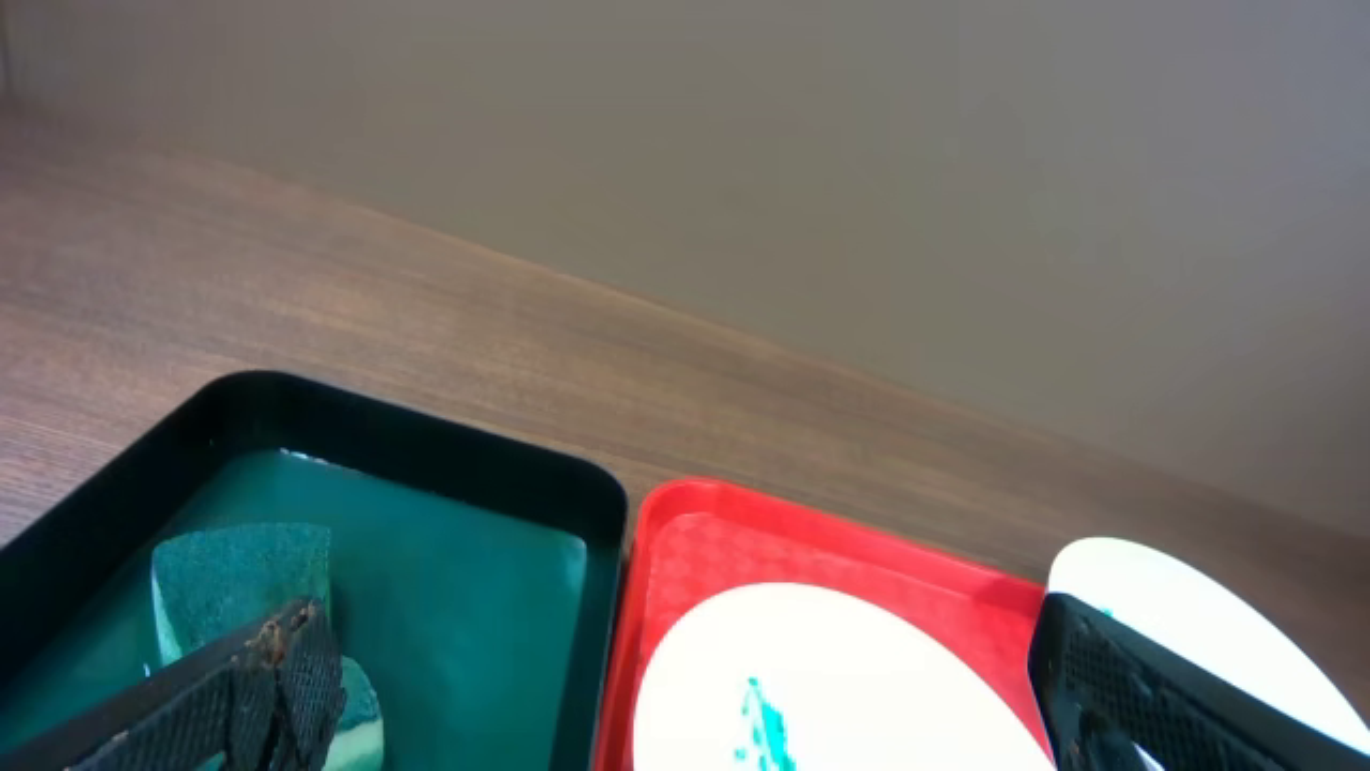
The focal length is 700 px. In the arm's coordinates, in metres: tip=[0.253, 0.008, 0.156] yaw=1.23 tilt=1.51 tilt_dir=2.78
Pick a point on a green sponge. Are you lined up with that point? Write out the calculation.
Green sponge: at (230, 570)
Where the gripper would land if it went straight down: below the picture
Error right in the picture ~ -0.111 m
Error up in the picture ~ 0.102 m
Picture right, in the arm's axes = (cos(yaw), sin(yaw)) = (cos(1.23), sin(1.23)) = (0.334, 0.942)
Picture up, in the arm's axes = (-sin(yaw), cos(yaw)) = (-0.942, 0.334)
Move = error right * picture right + error up * picture up = -0.111 * (0.334, 0.942) + 0.102 * (-0.942, 0.334) = (-0.133, -0.070) m
Target = tip + move = (0.253, 0.008) + (-0.133, -0.070) = (0.120, -0.062) m
Length of the move = sqrt((-0.133)**2 + (-0.070)**2) = 0.150 m
Lined up (within 0.02 m)? 0.150 >= 0.02, so no
